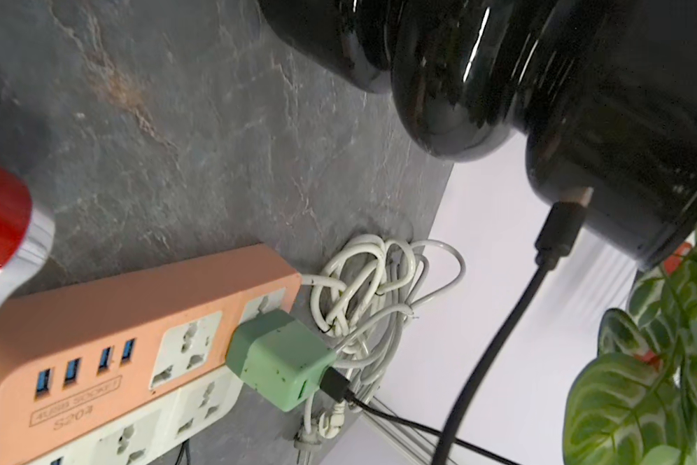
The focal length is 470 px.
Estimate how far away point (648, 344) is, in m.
0.198
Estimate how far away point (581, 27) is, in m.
0.143
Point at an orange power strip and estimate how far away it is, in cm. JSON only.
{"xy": [78, 352], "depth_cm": 16.8}
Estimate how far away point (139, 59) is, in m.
0.164
